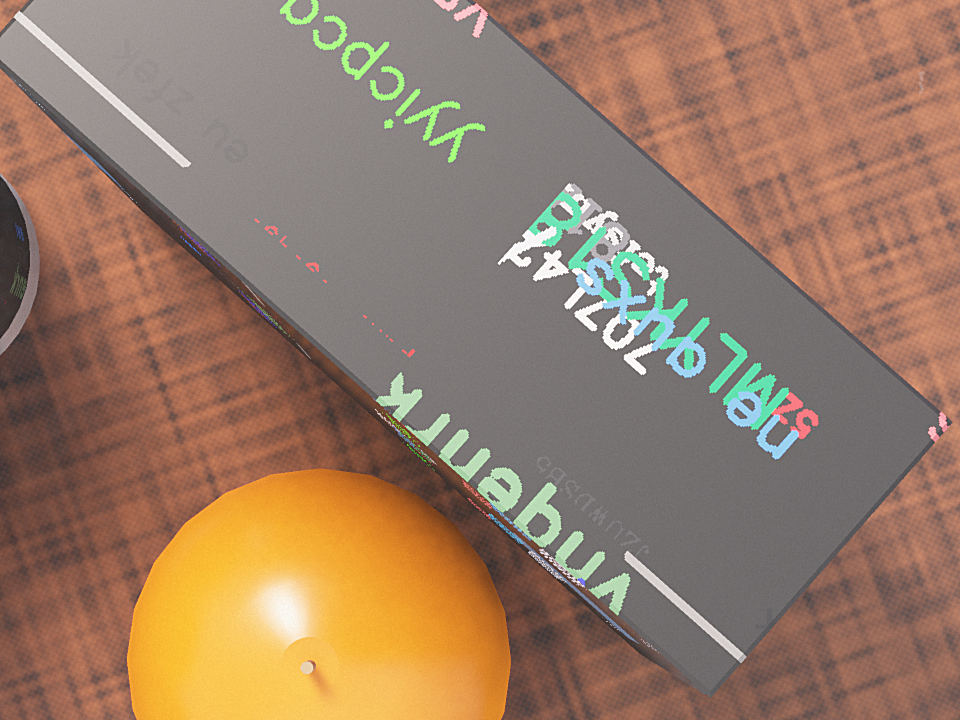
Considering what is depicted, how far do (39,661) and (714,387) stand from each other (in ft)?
0.853

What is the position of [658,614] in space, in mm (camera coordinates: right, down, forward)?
(28, 40, 463)

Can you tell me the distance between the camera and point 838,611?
0.676 metres

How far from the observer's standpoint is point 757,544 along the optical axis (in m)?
0.463

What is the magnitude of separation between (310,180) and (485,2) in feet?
0.745

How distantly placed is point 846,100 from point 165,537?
0.611 feet

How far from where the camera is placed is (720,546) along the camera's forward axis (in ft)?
1.520

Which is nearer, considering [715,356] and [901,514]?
[715,356]

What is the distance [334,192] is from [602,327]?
0.155 ft

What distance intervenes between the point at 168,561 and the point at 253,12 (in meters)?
0.185

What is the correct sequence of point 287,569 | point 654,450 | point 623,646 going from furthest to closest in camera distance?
1. point 623,646
2. point 287,569
3. point 654,450

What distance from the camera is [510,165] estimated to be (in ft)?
1.533

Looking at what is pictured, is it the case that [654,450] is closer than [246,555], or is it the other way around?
[654,450]

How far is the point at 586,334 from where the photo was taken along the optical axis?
466mm

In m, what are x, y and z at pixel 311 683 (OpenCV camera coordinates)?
(-0.034, 0.066, 0.600)

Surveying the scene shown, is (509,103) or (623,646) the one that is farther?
(623,646)

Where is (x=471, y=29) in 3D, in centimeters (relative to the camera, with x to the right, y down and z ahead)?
(-0.1, -5.2, 46.9)

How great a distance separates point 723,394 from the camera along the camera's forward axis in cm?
46.5

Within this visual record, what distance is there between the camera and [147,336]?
0.681m

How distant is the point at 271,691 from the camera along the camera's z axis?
0.601m

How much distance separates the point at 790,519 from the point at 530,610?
219 millimetres

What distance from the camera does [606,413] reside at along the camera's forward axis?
46.5 centimetres

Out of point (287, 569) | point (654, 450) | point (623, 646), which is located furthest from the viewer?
point (623, 646)
